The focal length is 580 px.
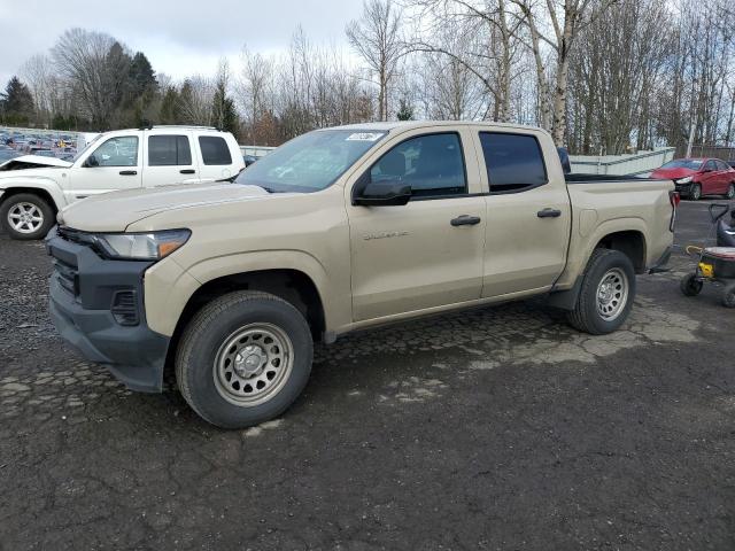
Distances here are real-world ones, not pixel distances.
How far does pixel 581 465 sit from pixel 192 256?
2420 millimetres

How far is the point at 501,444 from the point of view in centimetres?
338

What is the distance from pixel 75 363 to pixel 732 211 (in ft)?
24.0

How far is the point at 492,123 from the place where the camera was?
4.66 m

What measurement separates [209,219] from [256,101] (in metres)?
34.7

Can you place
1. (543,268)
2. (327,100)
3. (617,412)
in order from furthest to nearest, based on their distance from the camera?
(327,100), (543,268), (617,412)

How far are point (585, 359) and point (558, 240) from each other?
3.32ft

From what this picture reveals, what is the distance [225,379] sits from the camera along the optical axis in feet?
11.2

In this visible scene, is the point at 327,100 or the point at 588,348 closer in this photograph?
the point at 588,348

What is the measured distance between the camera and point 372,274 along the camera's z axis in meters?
3.87

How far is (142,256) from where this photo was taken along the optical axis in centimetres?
312

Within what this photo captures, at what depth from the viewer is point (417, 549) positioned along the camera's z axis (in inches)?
98.7

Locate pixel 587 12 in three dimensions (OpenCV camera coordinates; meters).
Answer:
(10.12, -12.13, 26.70)

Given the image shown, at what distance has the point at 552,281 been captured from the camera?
502cm

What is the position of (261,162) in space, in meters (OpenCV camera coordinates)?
(-0.88, -0.94, 4.83)

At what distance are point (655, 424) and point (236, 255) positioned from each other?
2811 mm

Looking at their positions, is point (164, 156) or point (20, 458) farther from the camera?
point (164, 156)

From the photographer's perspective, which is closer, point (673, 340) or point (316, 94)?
point (673, 340)

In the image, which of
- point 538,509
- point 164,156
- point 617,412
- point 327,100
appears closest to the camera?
point 538,509

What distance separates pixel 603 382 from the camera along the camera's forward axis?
4.31 meters

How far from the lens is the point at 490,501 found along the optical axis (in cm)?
285

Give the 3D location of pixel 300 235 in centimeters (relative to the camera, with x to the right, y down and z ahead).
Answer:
(-41, -24, 352)

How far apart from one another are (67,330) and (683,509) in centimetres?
344
